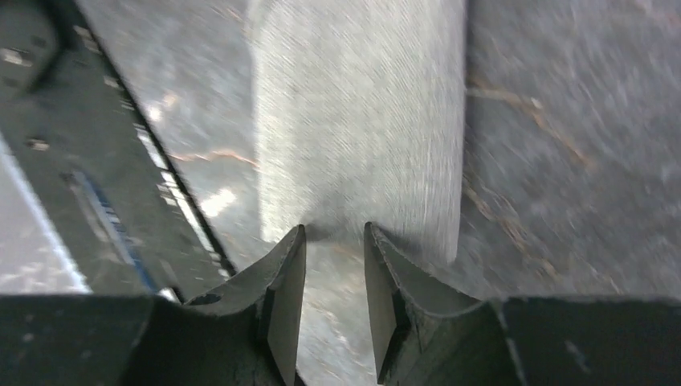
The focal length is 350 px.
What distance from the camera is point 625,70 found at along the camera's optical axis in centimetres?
12.1

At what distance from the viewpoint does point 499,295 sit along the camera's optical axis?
15.0 cm

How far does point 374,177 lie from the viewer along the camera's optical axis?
0.520 feet

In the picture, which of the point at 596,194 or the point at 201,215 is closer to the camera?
the point at 596,194

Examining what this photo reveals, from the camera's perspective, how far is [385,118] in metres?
0.152

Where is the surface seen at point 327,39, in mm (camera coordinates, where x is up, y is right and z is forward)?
(69, -5, 155)

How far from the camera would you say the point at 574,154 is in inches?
5.16

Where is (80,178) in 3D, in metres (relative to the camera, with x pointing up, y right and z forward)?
(0.011, -0.171, 0.227)

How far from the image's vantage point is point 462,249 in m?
0.152

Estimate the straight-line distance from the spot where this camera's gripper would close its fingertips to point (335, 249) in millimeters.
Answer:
27

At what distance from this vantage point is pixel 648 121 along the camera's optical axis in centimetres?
12.2

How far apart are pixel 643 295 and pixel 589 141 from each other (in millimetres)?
63

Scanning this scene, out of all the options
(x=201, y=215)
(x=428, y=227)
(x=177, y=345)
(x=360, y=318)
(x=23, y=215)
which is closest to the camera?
(x=177, y=345)

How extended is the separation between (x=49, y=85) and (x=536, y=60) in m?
0.276

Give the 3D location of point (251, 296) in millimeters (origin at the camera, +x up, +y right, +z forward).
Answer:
(-22, -19, 76)

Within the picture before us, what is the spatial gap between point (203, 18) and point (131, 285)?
0.174 m

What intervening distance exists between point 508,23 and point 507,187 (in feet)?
0.207

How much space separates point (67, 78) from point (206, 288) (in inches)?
6.23

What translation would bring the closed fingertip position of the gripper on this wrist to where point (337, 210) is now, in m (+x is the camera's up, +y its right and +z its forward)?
(0.009, 0.001, 0.019)

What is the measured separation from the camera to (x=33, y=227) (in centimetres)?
25.4

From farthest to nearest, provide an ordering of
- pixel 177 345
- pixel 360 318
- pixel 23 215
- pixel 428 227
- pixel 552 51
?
pixel 23 215, pixel 360 318, pixel 428 227, pixel 552 51, pixel 177 345

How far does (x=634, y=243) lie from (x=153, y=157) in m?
0.237

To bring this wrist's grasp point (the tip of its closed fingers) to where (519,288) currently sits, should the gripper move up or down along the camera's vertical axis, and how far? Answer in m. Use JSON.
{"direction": "down", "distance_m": 0.023}

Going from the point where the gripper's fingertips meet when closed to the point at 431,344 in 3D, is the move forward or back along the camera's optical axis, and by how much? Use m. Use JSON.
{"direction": "back", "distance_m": 0.097}

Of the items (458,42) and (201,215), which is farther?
(201,215)

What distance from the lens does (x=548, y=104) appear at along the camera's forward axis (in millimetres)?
131

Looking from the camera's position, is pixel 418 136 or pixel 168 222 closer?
pixel 418 136
